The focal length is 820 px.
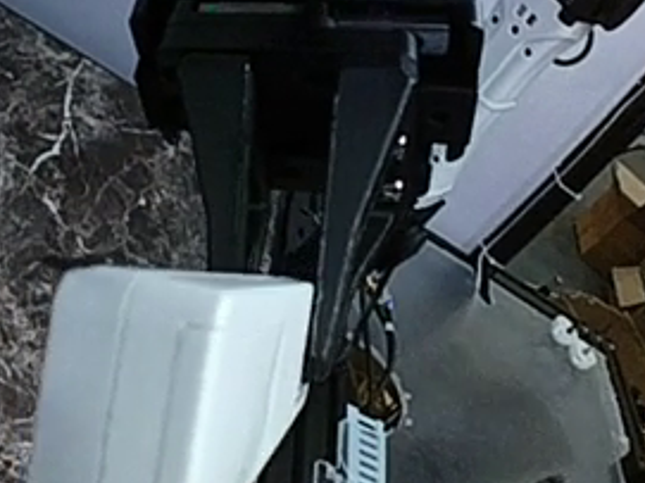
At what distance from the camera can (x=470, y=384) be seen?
810 millimetres

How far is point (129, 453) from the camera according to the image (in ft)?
0.272

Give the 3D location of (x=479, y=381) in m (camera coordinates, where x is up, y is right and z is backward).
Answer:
(-0.144, 0.162, -0.826)

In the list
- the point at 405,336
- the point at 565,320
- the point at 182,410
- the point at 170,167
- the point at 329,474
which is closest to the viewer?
the point at 182,410

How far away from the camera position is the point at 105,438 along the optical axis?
83 mm

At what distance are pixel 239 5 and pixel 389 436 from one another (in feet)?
1.690

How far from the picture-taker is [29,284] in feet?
1.740

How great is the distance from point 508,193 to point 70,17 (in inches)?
20.97

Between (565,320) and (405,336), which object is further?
(565,320)

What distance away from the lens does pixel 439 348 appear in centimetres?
82.0

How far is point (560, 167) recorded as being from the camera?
91.9 cm

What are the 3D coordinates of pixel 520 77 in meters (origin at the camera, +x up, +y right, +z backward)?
(0.112, 0.143, -0.565)

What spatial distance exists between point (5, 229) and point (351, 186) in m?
0.416

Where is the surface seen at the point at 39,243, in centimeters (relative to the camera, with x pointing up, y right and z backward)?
(-0.4, -20.1, -56.0)

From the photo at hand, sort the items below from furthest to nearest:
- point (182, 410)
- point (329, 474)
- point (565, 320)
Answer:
point (565, 320)
point (329, 474)
point (182, 410)

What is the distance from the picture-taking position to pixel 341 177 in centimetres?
20.1

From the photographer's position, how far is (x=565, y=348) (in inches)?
39.71

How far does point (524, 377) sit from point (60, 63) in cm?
59.7

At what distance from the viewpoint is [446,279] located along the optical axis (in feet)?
3.049

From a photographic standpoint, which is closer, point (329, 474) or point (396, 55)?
point (396, 55)

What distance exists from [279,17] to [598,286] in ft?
12.318

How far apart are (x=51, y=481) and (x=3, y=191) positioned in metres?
0.533
